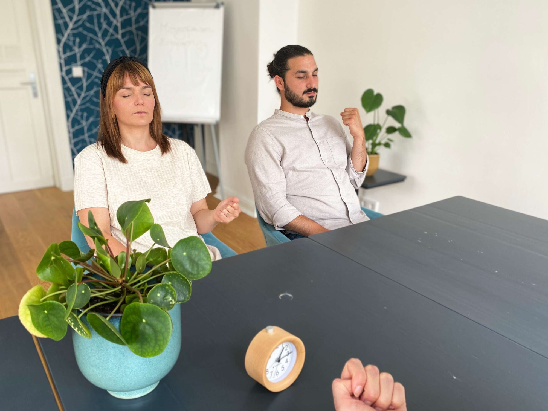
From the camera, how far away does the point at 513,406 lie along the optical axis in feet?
2.52

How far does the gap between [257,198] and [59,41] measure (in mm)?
3198

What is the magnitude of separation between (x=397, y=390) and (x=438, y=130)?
2350 millimetres

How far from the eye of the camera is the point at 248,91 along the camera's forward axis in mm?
3681

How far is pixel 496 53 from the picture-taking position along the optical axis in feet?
7.84

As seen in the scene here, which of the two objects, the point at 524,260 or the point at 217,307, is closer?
the point at 217,307

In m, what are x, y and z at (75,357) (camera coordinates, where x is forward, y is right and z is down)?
(0.83, -0.36, 0.28)

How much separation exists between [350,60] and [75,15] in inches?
105

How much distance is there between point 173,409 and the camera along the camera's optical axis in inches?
29.6

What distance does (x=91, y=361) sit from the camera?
72cm

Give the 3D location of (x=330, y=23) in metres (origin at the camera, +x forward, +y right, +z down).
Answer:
(3.26, 0.40, -1.32)

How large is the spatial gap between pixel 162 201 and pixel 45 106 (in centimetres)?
336

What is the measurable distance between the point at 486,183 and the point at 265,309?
1985mm

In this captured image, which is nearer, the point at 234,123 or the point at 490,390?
the point at 490,390

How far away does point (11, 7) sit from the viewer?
13.1 ft

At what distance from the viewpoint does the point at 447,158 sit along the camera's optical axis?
2718mm

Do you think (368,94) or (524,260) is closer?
(524,260)

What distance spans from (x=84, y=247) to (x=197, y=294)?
74 cm

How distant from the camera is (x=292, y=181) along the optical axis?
2047mm

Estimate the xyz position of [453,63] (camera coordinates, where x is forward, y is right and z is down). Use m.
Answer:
(2.58, 1.03, -0.81)

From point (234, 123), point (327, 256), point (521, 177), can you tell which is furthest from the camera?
point (234, 123)

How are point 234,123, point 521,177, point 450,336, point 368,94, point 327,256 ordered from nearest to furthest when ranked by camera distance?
point 450,336, point 327,256, point 521,177, point 368,94, point 234,123

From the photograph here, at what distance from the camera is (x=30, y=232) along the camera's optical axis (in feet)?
11.2
